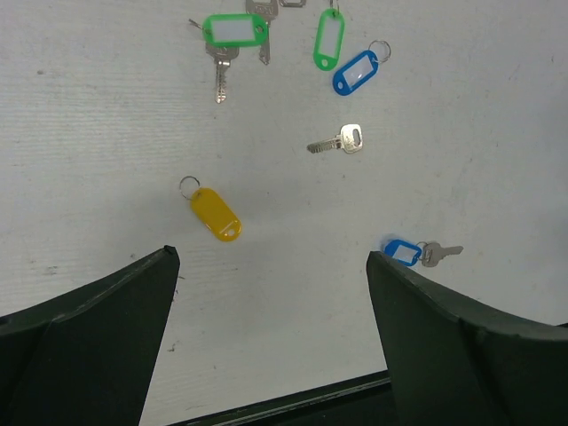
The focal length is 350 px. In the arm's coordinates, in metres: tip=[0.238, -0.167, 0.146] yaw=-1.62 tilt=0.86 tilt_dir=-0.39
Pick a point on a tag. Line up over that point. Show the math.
Tag: at (332, 22)
Spot straight below the gripper: (217, 224)
Gap right in the picture ~ 0.094 m
Gap up in the picture ~ 0.163 m
Picture right, in the arm's axes = (cos(yaw), sin(yaw)) = (cos(-1.62), sin(-1.62)) = (-0.049, -0.999)
Picture up, in the arm's axes = (-sin(yaw), cos(yaw)) = (0.999, -0.049)
Move = gap right * picture right + gap up * picture up = 0.094 * (-0.049, -0.999) + 0.163 * (0.999, -0.049) = (0.158, -0.102) m
Goal = tip + move = (0.238, -0.167) + (0.158, -0.102) = (0.396, -0.269) m
Length of the move = sqrt(0.158**2 + (-0.102)**2) = 0.188 m
Lined up to begin with (within 0.02 m)? 0.188 >= 0.02, so no
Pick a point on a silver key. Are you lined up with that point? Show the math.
Silver key: at (435, 252)
Spot straight below the gripper: (217, 224)
Gap right in the picture ~ 0.217 m
Gap up in the picture ~ -0.036 m
Picture right, in the arm's axes = (cos(yaw), sin(yaw)) = (cos(-1.62), sin(-1.62)) = (-0.049, -0.999)
Picture up, in the arm's axes = (-sin(yaw), cos(yaw)) = (0.999, -0.049)
Move = gap right * picture right + gap up * picture up = 0.217 * (-0.049, -0.999) + (-0.036) * (0.999, -0.049) = (-0.047, -0.215) m
Goal = tip + move = (0.238, -0.167) + (-0.047, -0.215) = (0.191, -0.382) m
Length of the move = sqrt((-0.047)**2 + (-0.215)**2) = 0.220 m
Lined up (within 0.02 m)? 0.220 >= 0.02, so no
